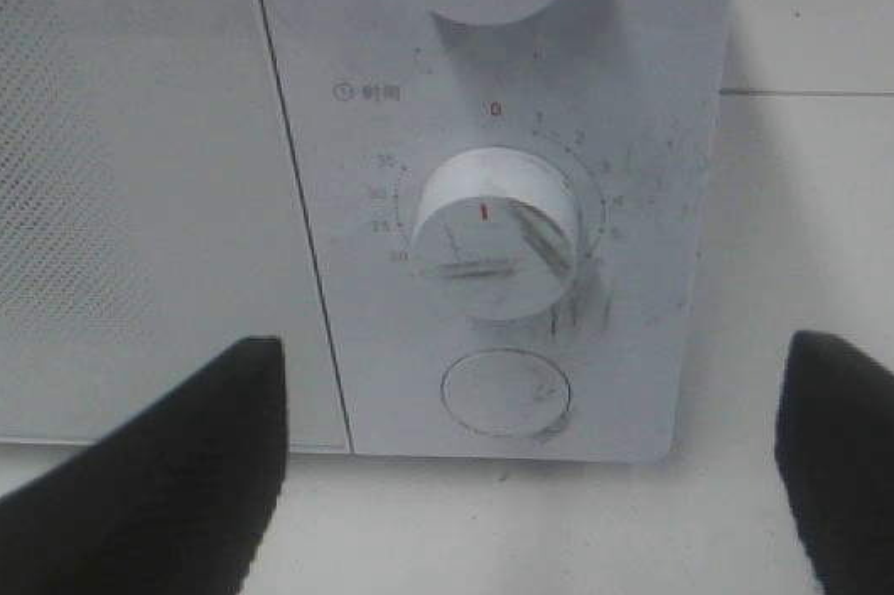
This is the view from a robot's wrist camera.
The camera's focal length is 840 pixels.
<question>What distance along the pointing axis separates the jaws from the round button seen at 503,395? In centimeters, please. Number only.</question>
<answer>9.4</answer>
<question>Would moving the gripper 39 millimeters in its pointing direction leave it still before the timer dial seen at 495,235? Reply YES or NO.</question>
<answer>YES</answer>
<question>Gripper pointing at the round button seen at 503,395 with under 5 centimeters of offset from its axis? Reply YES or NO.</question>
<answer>NO</answer>
